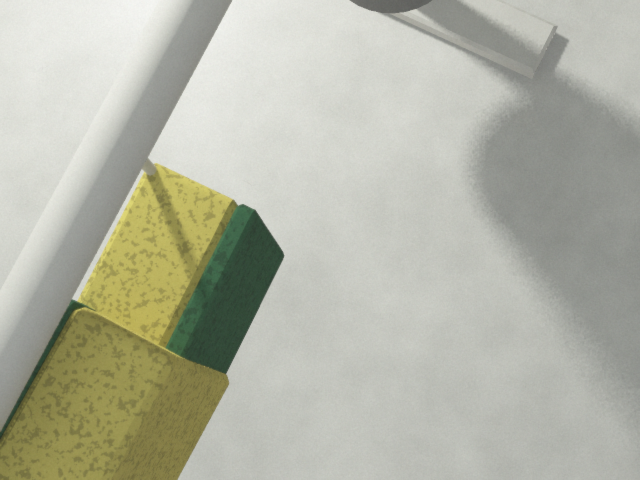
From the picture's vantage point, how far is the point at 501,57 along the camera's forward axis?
1.942ft

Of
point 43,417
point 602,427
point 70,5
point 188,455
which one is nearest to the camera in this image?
point 43,417

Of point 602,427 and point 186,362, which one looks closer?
point 186,362

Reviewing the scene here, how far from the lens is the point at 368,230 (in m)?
0.59

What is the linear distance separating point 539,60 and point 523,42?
0.01 metres

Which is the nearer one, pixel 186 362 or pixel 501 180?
pixel 186 362

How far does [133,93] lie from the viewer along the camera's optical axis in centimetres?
27.9

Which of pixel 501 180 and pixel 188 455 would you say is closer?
pixel 188 455

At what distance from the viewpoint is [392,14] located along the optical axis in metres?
0.61

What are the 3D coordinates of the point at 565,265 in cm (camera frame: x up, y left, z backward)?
(-1.3, -12.8, -58.2)

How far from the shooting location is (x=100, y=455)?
0.931ft

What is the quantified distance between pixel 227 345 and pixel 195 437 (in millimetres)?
35

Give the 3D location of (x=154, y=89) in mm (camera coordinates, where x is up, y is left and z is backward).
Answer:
(38, 42, -280)

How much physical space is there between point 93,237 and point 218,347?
0.09m

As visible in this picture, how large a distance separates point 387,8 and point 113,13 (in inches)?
8.03

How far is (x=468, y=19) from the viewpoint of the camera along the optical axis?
1.952 ft

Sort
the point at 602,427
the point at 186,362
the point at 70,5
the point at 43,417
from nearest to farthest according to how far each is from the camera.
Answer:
the point at 43,417 < the point at 186,362 < the point at 602,427 < the point at 70,5

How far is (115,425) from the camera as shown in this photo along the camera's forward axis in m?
0.28

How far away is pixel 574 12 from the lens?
0.60 metres

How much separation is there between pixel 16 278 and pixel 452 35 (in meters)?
0.37

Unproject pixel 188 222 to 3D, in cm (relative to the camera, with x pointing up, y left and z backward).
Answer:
(0.5, 3.7, -31.7)

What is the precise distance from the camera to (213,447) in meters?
0.58

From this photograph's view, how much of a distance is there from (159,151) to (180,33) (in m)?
0.33
